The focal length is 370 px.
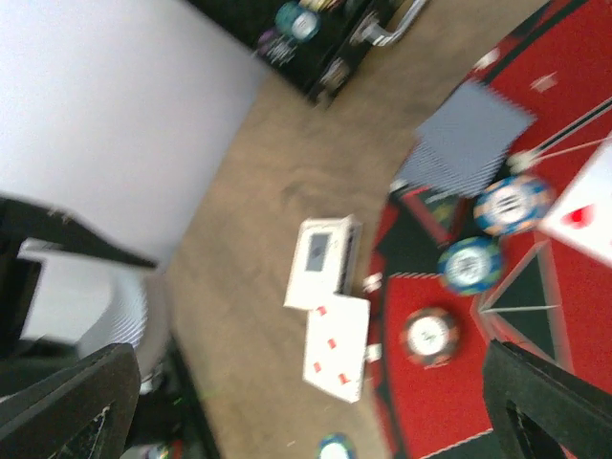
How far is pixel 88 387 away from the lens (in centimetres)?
7.4

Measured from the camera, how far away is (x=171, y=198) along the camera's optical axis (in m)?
0.69

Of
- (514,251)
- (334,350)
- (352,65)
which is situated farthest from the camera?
(352,65)

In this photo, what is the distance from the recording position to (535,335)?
9.04 inches

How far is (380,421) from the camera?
288 mm

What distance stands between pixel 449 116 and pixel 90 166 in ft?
1.79

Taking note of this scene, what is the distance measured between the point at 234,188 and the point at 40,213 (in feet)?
1.25

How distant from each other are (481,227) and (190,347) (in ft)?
1.40

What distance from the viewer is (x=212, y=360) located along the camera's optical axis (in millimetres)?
482

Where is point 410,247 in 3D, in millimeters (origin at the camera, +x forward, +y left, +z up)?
(315, -90, -15)

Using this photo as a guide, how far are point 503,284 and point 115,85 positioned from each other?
58.5 cm

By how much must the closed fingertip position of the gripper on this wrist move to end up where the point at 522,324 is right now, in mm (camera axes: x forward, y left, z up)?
(142, -138, -27)

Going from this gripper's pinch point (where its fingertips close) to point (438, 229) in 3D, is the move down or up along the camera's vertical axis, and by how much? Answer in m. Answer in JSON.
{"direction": "up", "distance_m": 0.034}

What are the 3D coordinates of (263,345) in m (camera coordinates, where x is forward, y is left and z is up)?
(0.418, 0.046, -0.130)

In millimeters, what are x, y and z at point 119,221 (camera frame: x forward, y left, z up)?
(655, 327, 14)

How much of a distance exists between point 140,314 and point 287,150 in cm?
35.0

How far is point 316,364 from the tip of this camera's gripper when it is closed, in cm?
26.4

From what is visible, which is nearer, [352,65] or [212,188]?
[352,65]

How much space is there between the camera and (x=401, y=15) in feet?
1.35

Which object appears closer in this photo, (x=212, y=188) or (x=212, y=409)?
(x=212, y=409)

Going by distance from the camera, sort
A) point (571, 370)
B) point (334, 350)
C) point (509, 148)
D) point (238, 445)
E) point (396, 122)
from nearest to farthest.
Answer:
point (571, 370) → point (509, 148) → point (334, 350) → point (396, 122) → point (238, 445)

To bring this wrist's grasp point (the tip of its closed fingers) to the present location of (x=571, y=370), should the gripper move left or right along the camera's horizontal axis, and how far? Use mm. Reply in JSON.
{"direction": "right", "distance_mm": 152}

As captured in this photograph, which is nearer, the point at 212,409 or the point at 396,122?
the point at 396,122

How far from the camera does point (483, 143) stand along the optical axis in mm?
282

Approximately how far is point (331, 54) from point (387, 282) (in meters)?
0.27

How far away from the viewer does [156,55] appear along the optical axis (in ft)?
1.88

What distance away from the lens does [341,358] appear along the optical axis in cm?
32.4
